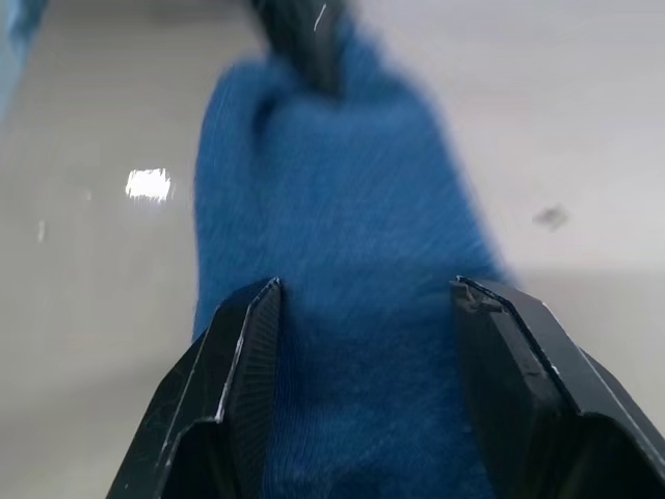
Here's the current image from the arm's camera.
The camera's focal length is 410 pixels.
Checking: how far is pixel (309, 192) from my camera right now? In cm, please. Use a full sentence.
The depth at pixel (309, 192) is 11.0 centimetres.
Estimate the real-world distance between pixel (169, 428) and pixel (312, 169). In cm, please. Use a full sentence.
The 3D distance between pixel (169, 428) and pixel (312, 169) comes to 7.5 centimetres.
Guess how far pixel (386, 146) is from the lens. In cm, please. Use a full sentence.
Pixel (386, 146) sits 11.8 centimetres from the camera.
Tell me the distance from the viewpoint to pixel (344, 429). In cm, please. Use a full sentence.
From the viewpoint of this photo, pixel (344, 429) is 8.7 centimetres away.
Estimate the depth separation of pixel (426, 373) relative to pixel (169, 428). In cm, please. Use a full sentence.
Taking pixel (169, 428) as the reference, pixel (426, 373) is farther away by 3.4 centimetres.
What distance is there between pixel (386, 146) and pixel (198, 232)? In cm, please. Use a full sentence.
Pixel (198, 232) lies at a distance from pixel (386, 146) of about 5.8 centimetres.
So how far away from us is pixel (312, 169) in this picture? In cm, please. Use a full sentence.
Pixel (312, 169) sits 11.3 centimetres from the camera.
